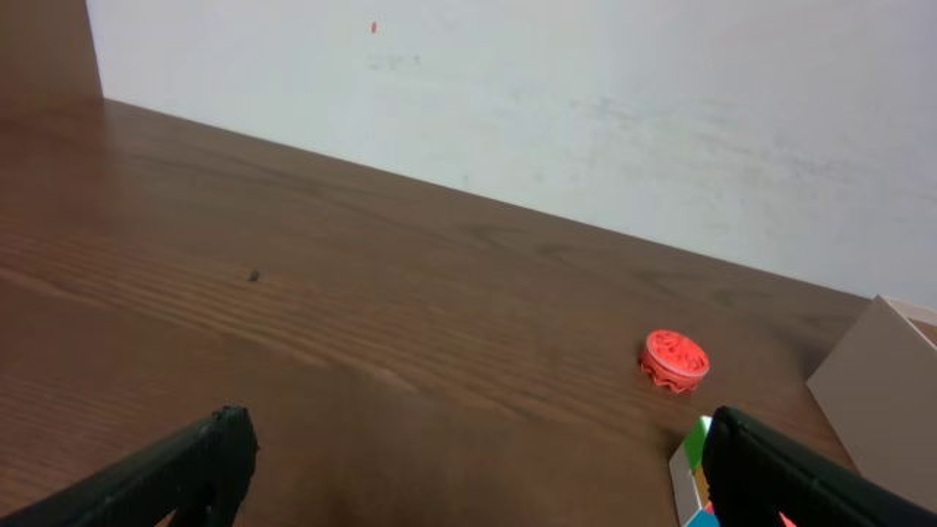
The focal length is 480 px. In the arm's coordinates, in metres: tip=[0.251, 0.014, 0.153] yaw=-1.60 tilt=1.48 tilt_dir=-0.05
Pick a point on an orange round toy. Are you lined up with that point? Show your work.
Orange round toy: pixel (675, 360)
Spot straight below the gripper: below the picture
Offset right in the picture ≈ 0.200 m
Offset up in the picture ≈ 0.218 m
Picture right, in the arm's axes = (cos(yaw), sin(yaw)) = (cos(-1.60), sin(-1.60)) = (-0.029, -1.000)
Picture up, in the arm's axes = (-sin(yaw), cos(yaw)) = (1.000, -0.029)
Move = offset right × picture right + offset up × picture up = 0.200 × (-0.029, -1.000) + 0.218 × (1.000, -0.029) = (0.212, -0.206) m
New position = tip + move = (0.251, 0.014) + (0.212, -0.206) = (0.463, -0.192) m
Distance to move = √(0.212² + (-0.206)²) = 0.296 m
Lined up (within 0.02 m)? 0.296 ≥ 0.02, so no
